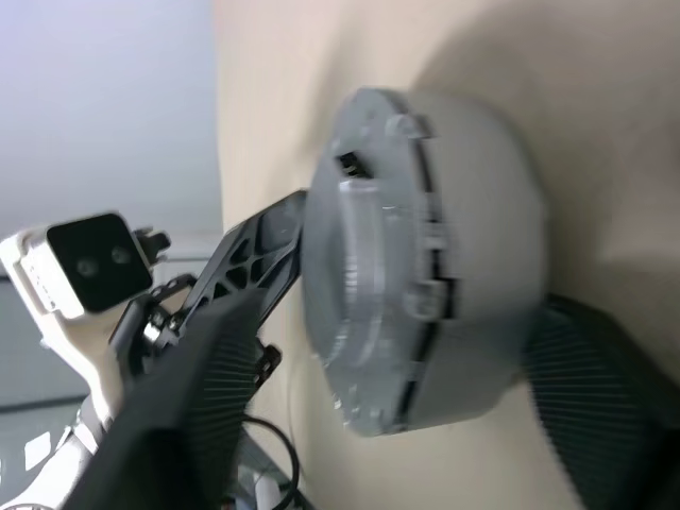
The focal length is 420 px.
Please tell me whether pixel (x=458, y=361) or pixel (x=216, y=291) is farther from the camera.

pixel (x=216, y=291)

depth from camera for pixel (x=391, y=429)

approx. 89 millimeters

Given pixel (x=638, y=22) and pixel (x=28, y=259), return the one farther from the camera.

pixel (x=28, y=259)

